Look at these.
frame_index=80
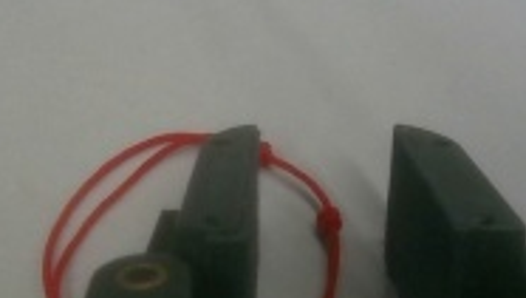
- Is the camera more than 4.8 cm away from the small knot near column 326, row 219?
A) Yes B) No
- A)
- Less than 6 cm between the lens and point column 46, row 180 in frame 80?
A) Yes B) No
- B)
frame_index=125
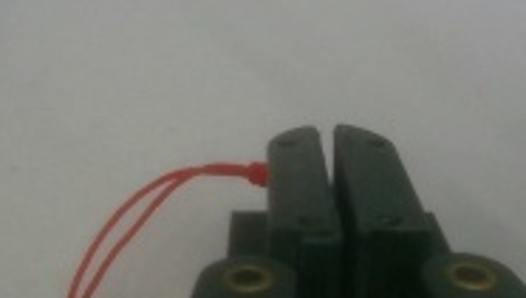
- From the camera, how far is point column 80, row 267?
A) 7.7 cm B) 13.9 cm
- B)
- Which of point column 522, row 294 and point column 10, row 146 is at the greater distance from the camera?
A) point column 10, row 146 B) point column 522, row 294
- A)
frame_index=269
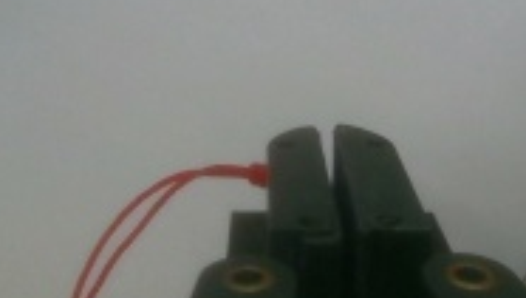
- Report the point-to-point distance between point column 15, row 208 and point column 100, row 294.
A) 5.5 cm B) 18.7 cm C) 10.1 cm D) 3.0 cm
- A)
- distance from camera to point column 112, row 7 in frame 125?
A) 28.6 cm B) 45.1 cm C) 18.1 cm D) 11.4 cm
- C)
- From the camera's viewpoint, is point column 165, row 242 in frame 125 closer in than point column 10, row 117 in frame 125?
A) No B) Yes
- B)
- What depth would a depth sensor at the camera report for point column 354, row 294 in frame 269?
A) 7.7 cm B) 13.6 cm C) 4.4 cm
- A)
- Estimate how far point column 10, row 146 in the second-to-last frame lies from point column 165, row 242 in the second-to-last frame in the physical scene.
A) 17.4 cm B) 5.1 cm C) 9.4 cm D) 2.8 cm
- B)
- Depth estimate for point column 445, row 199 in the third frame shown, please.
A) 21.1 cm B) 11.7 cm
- A)
